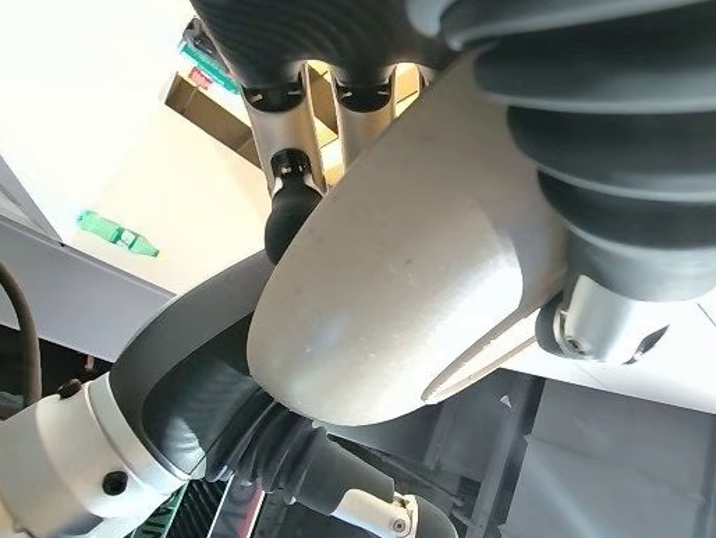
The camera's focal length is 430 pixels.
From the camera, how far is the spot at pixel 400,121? Approximately 0.079 m.
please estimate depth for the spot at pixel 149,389 Approximately 0.151 m.
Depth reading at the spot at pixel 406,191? Approximately 0.081 m.
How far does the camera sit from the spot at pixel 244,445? Approximately 0.169 m.
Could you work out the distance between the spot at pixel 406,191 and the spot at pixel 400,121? Approximately 0.012 m.
